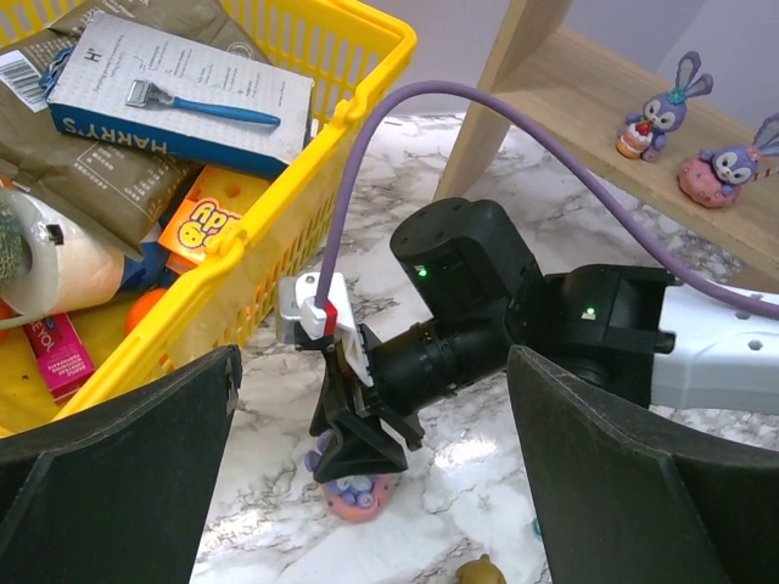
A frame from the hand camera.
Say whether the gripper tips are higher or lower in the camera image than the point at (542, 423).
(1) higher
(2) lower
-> 1
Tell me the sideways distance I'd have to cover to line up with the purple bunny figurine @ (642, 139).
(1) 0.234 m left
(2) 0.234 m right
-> 2
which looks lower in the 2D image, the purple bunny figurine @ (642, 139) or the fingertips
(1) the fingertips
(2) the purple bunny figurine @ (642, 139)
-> 1
